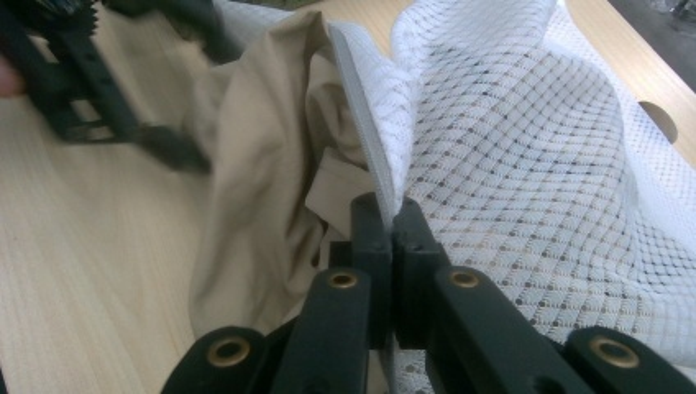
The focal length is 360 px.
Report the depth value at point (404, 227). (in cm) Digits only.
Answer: 8.8
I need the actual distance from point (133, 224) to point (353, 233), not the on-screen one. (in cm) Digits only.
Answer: 18.1
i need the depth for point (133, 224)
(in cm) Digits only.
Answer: 21.2
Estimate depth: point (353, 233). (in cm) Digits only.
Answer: 8.6
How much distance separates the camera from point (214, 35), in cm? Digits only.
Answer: 20.9
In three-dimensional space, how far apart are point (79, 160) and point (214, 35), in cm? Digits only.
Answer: 11.4
